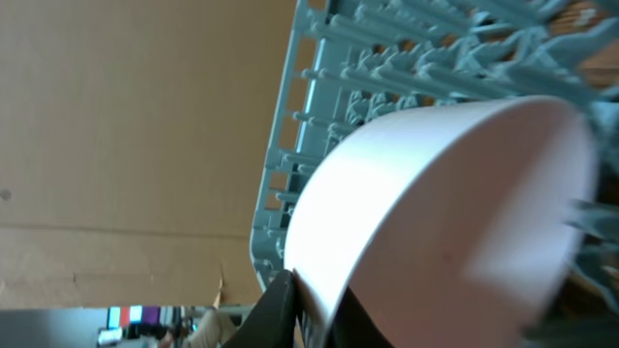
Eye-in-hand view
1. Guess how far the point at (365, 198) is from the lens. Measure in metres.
0.076 metres
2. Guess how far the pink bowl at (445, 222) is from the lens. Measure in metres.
0.140 metres
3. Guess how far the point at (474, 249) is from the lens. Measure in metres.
0.145 metres
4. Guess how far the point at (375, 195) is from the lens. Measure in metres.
0.073 metres
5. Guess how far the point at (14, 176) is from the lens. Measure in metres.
0.435 metres
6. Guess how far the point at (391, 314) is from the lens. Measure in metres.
0.134 metres
